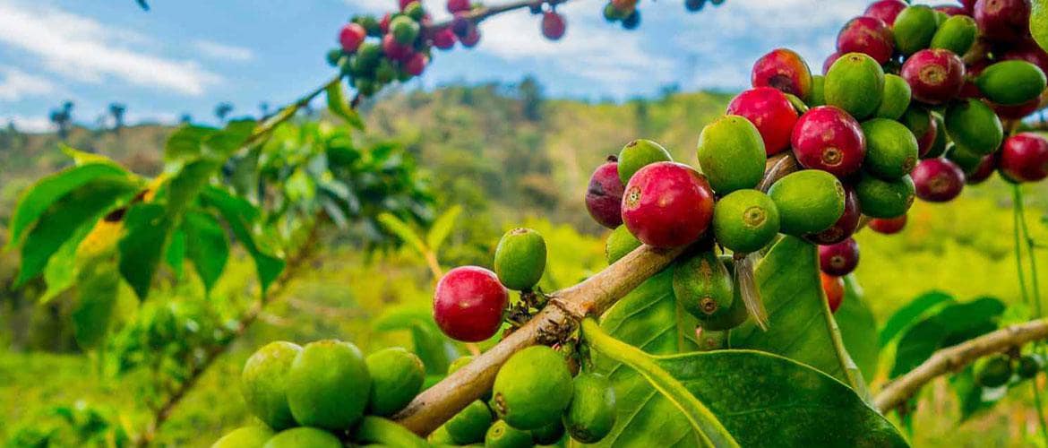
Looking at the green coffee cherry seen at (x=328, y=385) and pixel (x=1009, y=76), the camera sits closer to the green coffee cherry seen at (x=328, y=385).
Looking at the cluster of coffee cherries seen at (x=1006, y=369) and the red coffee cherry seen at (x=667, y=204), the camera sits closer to the red coffee cherry.
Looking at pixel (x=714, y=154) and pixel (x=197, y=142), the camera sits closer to pixel (x=714, y=154).
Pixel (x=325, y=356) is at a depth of 13.3 centimeters.
